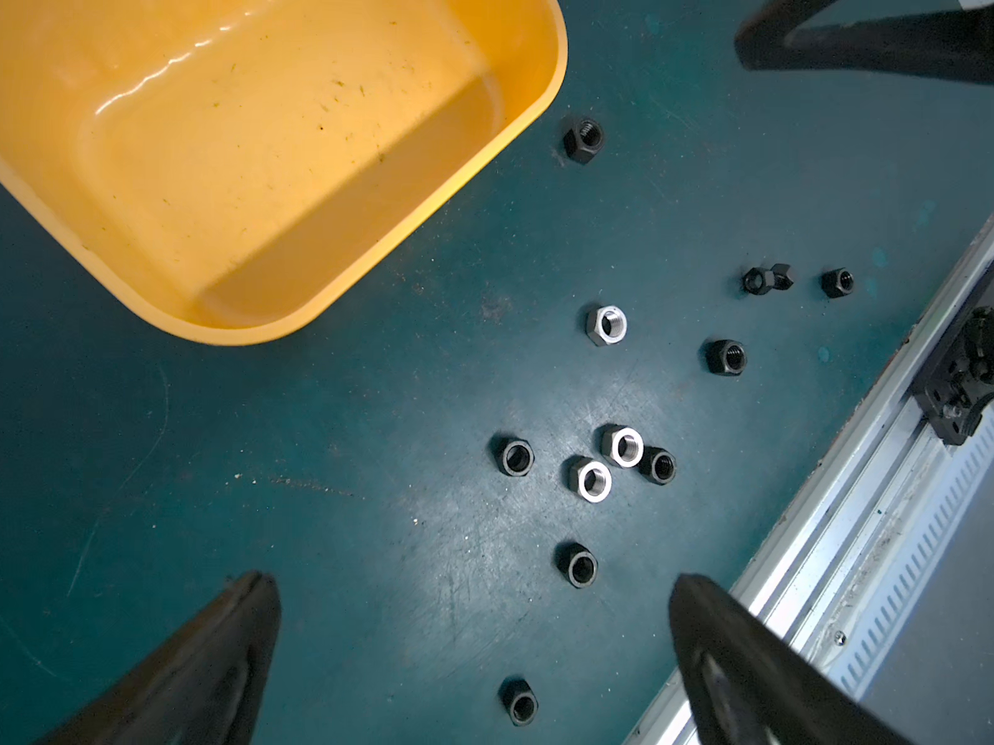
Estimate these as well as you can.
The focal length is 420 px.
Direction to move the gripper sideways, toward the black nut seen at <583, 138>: right.
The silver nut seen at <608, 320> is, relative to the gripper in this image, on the right.
